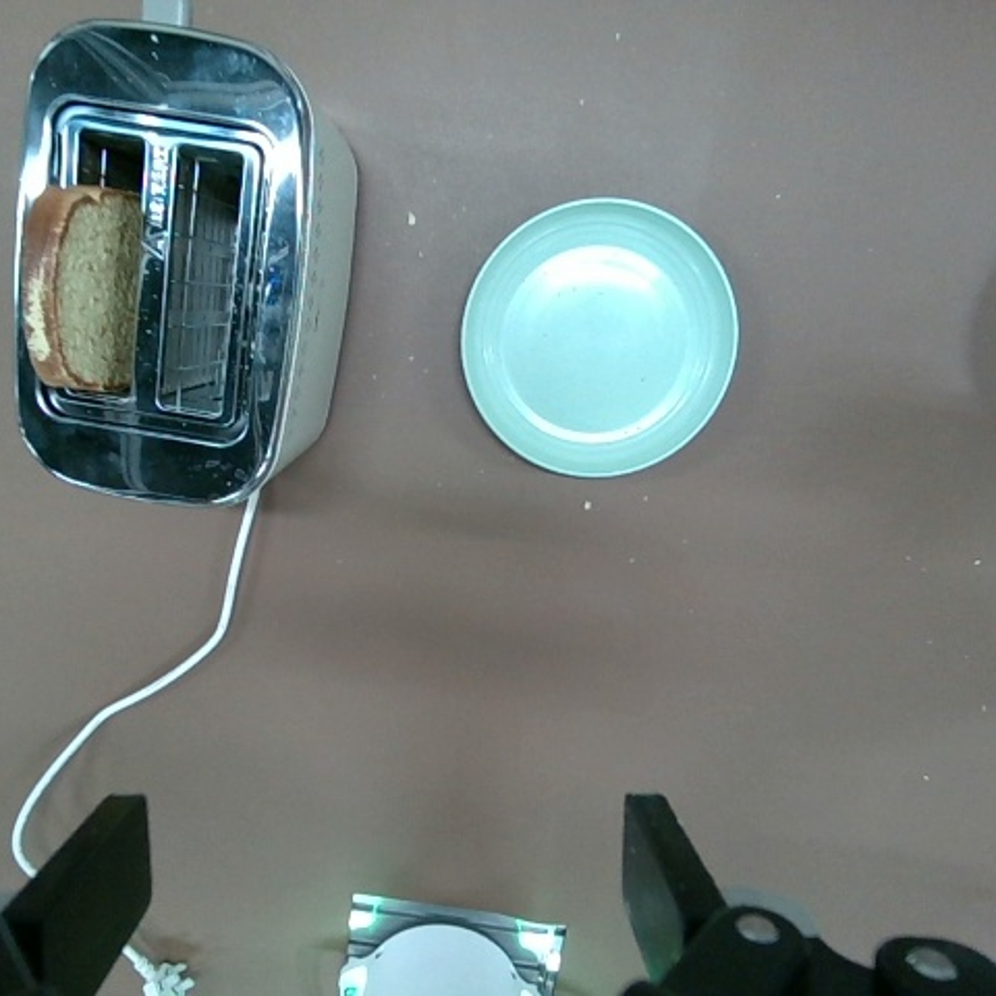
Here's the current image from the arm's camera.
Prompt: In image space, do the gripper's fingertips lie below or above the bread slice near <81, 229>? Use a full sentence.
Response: In the shot, the gripper's fingertips are below the bread slice near <81, 229>.

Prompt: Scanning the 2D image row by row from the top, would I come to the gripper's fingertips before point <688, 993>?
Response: Yes.

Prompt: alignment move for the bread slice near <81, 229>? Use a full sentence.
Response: To face the bread slice near <81, 229> head-on, the hand should translate 16.8 cm to the left and 17.9 cm up.

